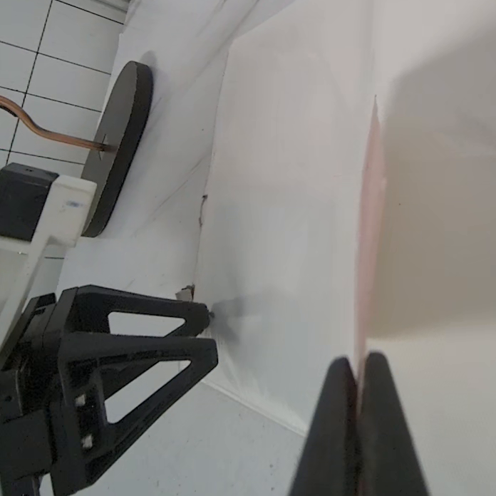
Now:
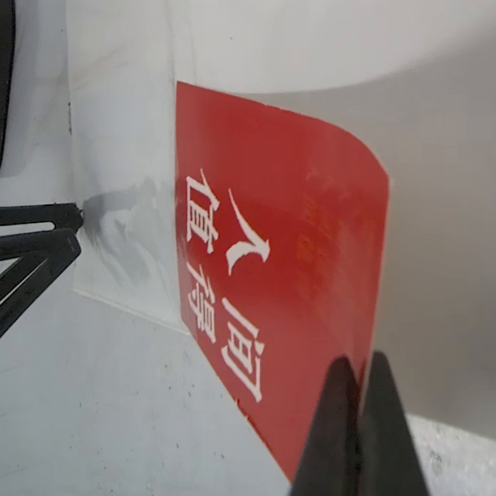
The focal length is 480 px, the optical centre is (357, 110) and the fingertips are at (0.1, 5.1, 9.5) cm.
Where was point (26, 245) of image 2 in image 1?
[179, 350]
